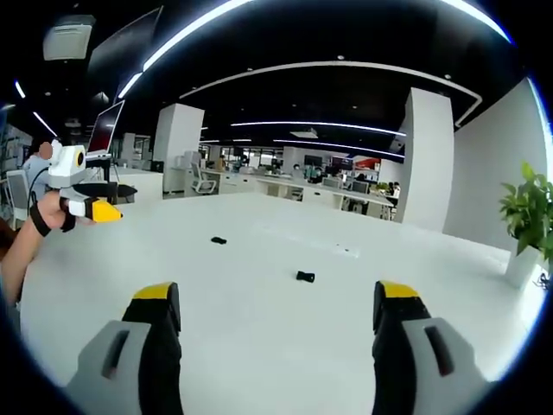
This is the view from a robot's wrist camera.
- Depth of pixel x=215, y=321 from the viewer? In cm, please. Format: JSON
- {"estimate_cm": 15.3}
- What's the distance to pixel x=325, y=130 from the camera position? In cm, please. Format: JSON
- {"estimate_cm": 425.6}
- Along the viewing direction, how far away is pixel x=314, y=245? In cm, please. Format: JSON
- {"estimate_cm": 40.8}
- Work out whether pixel x=193, y=236 or pixel x=372, y=101 is the more distant one. Format: JSON
- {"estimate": "pixel x=372, y=101"}
- Let me know the depth of pixel x=182, y=304. In cm, please. Format: JSON
- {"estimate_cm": 16.4}
- Depth reading at pixel x=189, y=166? In cm, please. Format: JSON
- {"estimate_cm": 346.7}
- What is the true 3D distance from pixel x=182, y=304 to pixel x=372, y=101? In cm, please. Format: JSON
- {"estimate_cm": 359.5}
- Determine the distance from pixel x=189, y=166 to pixel x=193, y=236. In cm, please. Format: JSON
- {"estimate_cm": 362.9}
